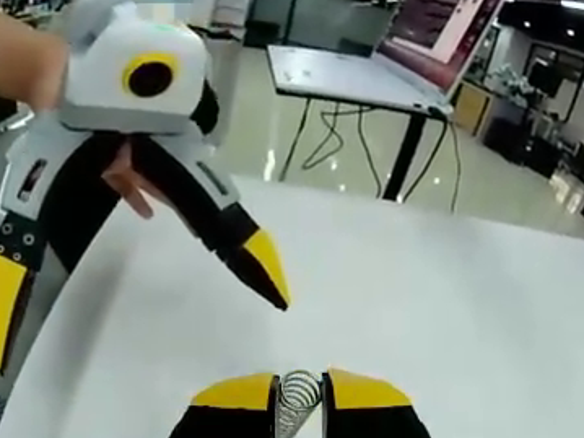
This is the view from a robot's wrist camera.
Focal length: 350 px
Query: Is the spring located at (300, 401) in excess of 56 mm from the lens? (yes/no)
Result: yes
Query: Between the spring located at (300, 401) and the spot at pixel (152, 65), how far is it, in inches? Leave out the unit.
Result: 6.2
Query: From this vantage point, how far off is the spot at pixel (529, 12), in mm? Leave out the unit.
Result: 3785
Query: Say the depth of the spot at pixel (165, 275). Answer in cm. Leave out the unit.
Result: 29.1
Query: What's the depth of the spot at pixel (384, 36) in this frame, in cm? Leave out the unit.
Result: 67.3
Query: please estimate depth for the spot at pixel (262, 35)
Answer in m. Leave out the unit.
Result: 4.799
